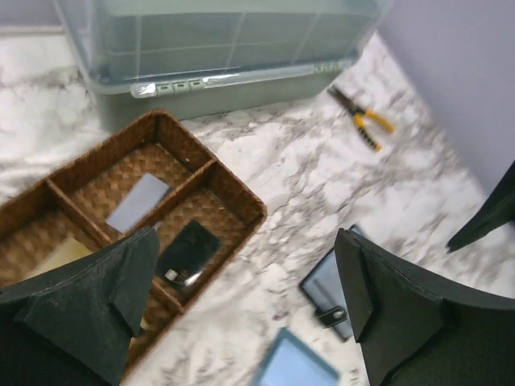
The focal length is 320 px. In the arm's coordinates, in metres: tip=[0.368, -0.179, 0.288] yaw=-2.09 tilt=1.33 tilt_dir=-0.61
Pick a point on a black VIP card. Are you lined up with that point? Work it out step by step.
Black VIP card: pixel (185, 257)
Where the gripper would land if it went straight down: (174, 302)
Gap right in the picture ~ 0.008 m
Gap up in the picture ~ 0.055 m
Picture right, in the arm's axes = (cos(yaw), sin(yaw)) = (cos(-2.09), sin(-2.09)) = (-0.496, -0.868)
Picture up, in the arm's axes = (-sin(yaw), cos(yaw)) = (0.868, -0.496)
Move = gap right * picture right + gap up * picture up = 0.008 * (-0.496, -0.868) + 0.055 * (0.868, -0.496) = (0.044, -0.034) m
Target = tip + move = (0.368, -0.179) + (0.044, -0.034) = (0.412, -0.213) m
Distance to move = sqrt(0.044**2 + (-0.034)**2) = 0.056 m
Lined up (within 0.02 m)? 0.056 >= 0.02, so no
